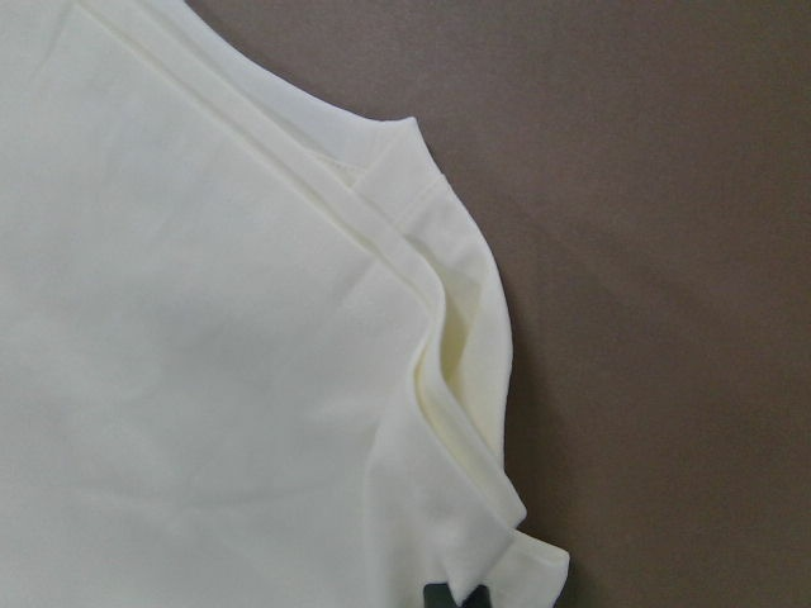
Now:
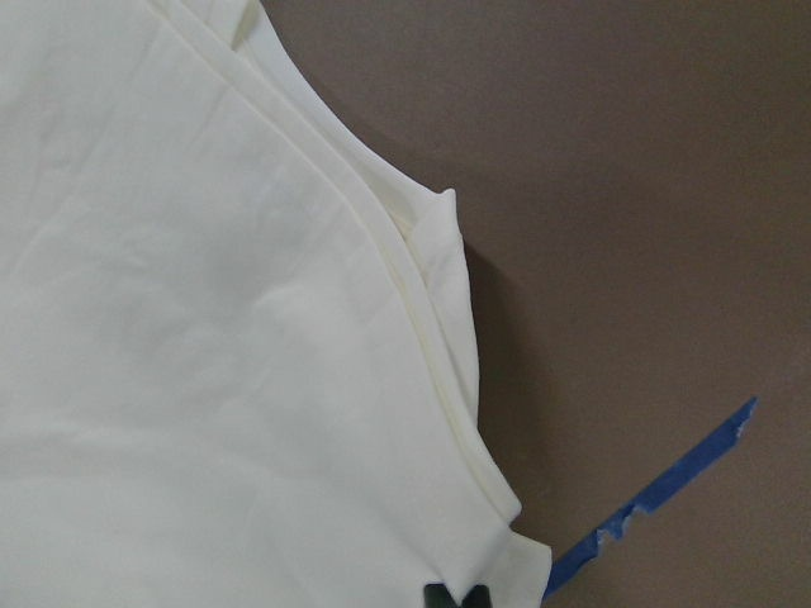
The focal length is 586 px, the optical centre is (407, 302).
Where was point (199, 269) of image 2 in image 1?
[212, 363]
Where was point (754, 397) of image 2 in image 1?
out of view
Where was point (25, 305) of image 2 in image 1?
out of view
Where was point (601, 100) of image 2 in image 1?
out of view
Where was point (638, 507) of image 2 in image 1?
out of view
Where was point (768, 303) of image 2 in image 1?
out of view
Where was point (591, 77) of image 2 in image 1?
out of view
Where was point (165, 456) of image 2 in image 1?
out of view
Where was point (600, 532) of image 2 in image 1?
out of view
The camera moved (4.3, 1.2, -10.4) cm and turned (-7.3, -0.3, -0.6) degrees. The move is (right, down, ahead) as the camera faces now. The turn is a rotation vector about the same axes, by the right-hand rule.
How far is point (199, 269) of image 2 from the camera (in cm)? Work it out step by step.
In image 1: (212, 363)
Lens distortion: small
Corrected for the turn = (212, 363) rotated by (7.3, 0.3, 0.6) degrees = (216, 286)
Disparity in x = 216 - 199 = 17 px
Pixels from centre = 216 - 407 = -191 px
Depth = (focal length · move right - pixels from centre · move ahead) / disparity = (586 · 4.3 - (-191) · (-10.4)) / 17 = (2519.8 - 1986.4) / 17 = 533.4 / 17 = 31.4 cm
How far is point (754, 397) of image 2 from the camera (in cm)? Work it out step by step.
In image 1: out of view, so can't triangulate
Depth by eye ≈ 25.1 cm
